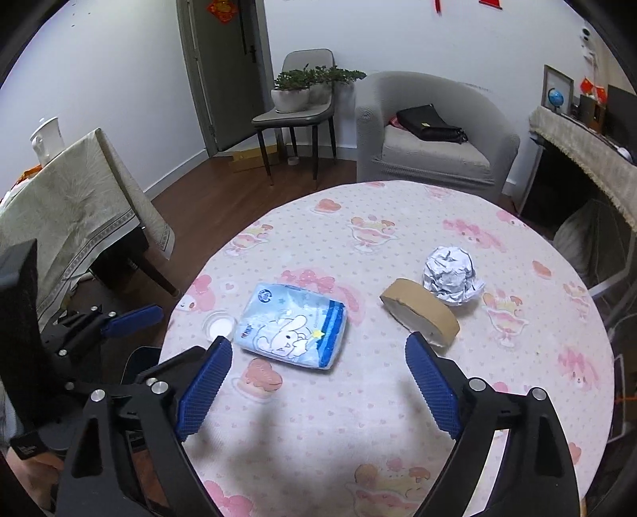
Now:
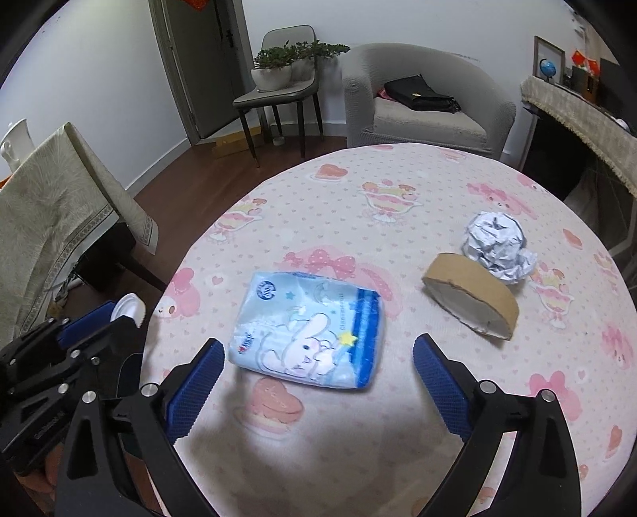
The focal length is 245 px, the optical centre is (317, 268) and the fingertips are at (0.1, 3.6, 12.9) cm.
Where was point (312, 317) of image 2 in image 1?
[295, 317]
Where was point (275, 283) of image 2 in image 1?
[272, 291]
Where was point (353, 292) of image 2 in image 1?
[326, 302]
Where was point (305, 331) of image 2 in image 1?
[289, 326]
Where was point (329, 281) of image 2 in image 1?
[310, 293]
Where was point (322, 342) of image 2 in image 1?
[299, 334]
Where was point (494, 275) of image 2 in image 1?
[440, 298]
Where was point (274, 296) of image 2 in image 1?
[270, 301]
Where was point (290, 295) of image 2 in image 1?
[281, 301]
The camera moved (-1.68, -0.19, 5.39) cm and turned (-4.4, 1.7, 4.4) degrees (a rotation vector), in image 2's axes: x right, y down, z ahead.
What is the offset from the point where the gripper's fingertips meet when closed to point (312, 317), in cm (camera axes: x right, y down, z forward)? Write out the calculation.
Match in image 1: (295, 317)
Lens distortion: small
With the camera's turn undone = (295, 317) rotated by (4.4, -1.7, -4.4) degrees = (291, 300)
Shift in x = 291 - 312 = -21 px
Pixels from centre = 291 - 317 = -26 px
Depth = (focal length * move right - pixels from centre * move ahead) / shift = (245 * (-1.68) - (-26) * 5.39) / (-21) = (-411.6 - (-140.14)) / (-21) = -271.46 / (-21) = 12.9 cm
Right of the camera = (x - centre x) * depth / focal length = (312 - 317) * 12.9 / 245 = -0.3 cm
Down from the camera = (y - centre y) * depth / focal length = (317 - 268) * 12.9 / 245 = 2.6 cm
From the fingertips = (right, down, depth) - fingertips = (-0.3, 2.6, 12.9) - (0.1, 3.6, 12.9) = (-0.4, -1.0, 0.0) cm
Between the fingers? yes
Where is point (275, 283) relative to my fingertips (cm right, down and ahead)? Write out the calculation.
Match in image 1: (272, 291)
Lens distortion: small
With the camera's turn undone = (272, 291) rotated by (4.4, -1.7, -4.4) degrees = (266, 276)
Shift in x = 266 - 275 = -9 px, too small to triangulate
Depth: about 13.6 cm
Right of the camera = (x - centre x) * depth / focal length = (275 - 317) * 13.6 / 245 = -2.3 cm
Down from the camera = (y - centre y) * depth / focal length = (283 - 268) * 13.6 / 245 = 0.8 cm
From the fingertips = (right, down, depth) - fingertips = (-2.3, 0.8, 13.6) - (0.1, 3.6, 12.9) = (-2.4, -2.8, 0.7) cm
Between the fingers? no
